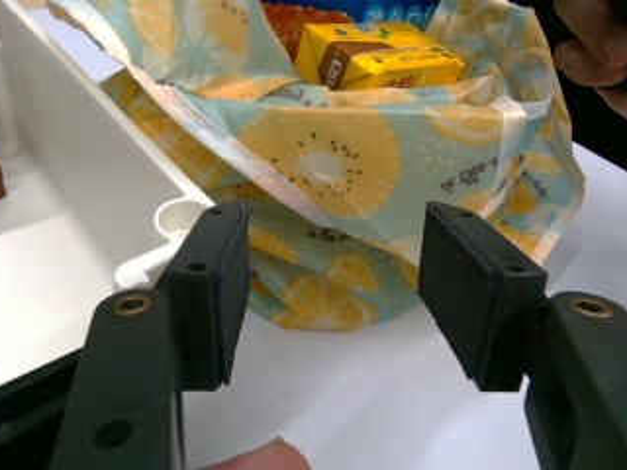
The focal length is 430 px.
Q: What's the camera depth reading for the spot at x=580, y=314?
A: 0.070 meters
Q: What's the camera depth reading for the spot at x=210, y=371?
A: 0.080 meters
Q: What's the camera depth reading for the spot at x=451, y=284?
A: 0.094 meters
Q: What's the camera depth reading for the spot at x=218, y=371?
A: 0.081 meters
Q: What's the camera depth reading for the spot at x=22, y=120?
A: 0.213 meters
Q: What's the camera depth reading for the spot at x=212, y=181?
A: 0.159 meters
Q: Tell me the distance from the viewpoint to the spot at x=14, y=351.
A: 0.157 meters
